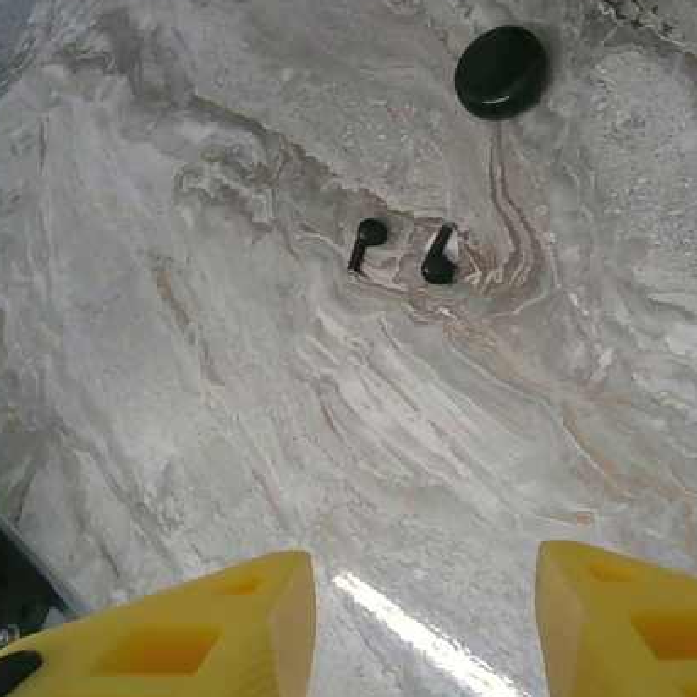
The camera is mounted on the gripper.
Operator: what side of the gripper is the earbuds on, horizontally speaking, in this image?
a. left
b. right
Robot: b
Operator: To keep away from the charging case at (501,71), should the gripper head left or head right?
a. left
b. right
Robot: a
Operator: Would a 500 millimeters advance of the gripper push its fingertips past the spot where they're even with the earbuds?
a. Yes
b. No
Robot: a
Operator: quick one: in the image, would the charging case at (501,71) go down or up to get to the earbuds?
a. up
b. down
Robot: b
